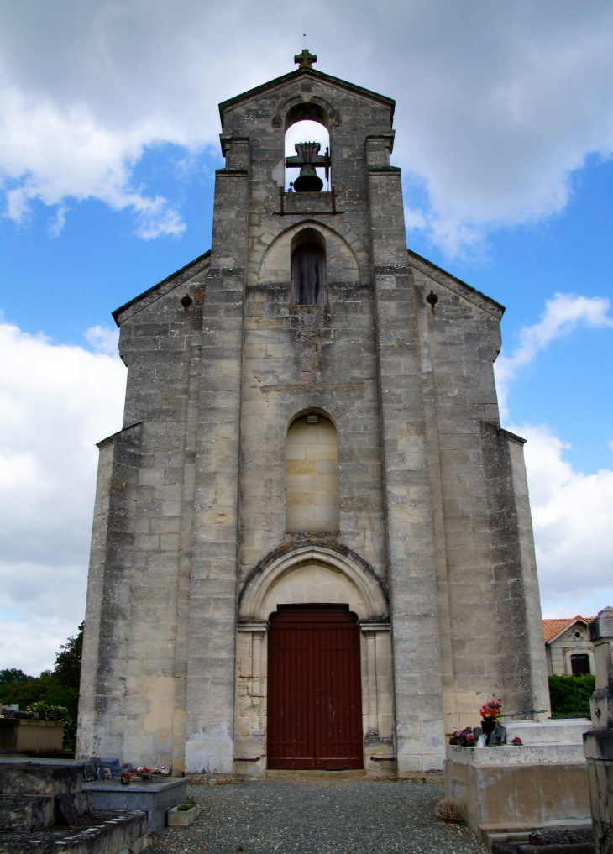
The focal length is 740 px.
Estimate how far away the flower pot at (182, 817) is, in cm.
753.9
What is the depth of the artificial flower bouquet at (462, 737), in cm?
834.0
